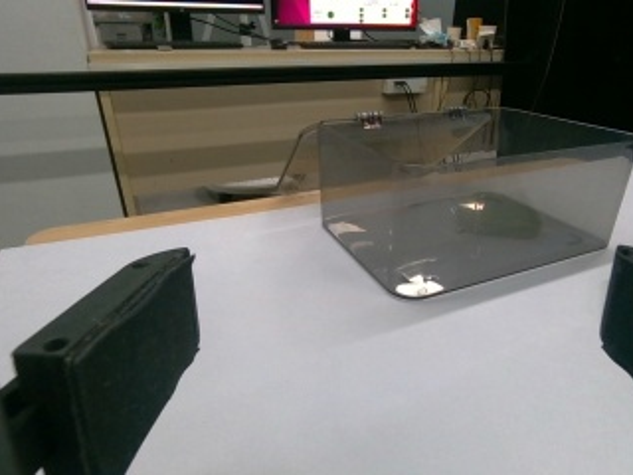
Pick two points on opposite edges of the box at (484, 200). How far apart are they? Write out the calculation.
True size ≈ 25.8 cm
Edges: (320, 209), (622, 194)
Size in pixels = sqrt((622 - 320)^2 + (209 - 194)^2) = 302 px
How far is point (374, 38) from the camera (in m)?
1.823
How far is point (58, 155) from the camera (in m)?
1.209
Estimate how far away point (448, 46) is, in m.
1.809
